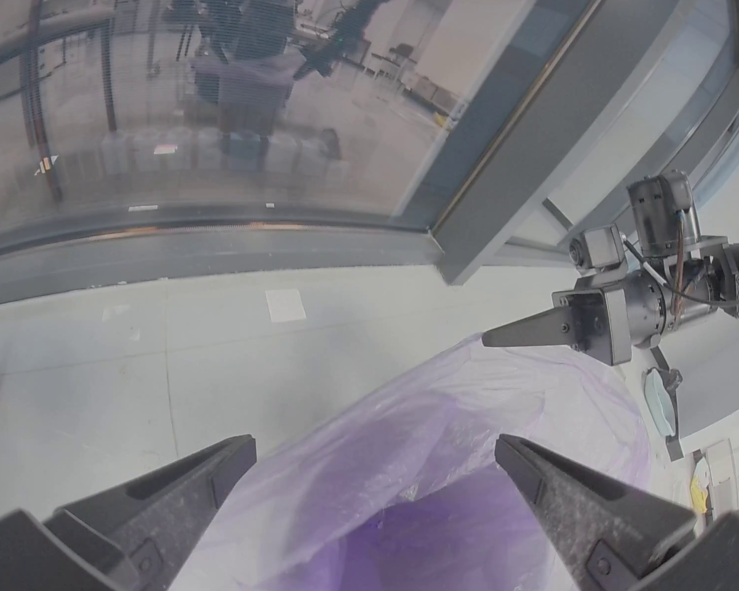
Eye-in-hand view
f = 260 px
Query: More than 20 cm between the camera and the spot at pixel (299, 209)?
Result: yes
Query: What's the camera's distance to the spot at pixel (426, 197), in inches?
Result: The spot at pixel (426, 197) appears at a camera distance of 24.2 in.
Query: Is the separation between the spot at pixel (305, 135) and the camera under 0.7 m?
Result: yes
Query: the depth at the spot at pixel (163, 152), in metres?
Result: The spot at pixel (163, 152) is at a depth of 0.311 m.
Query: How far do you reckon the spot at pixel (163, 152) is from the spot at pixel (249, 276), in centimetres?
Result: From the spot at pixel (163, 152) to the spot at pixel (249, 276) it is 26.6 cm.
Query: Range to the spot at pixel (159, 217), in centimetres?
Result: The camera is separated from the spot at pixel (159, 217) by 38.7 cm.
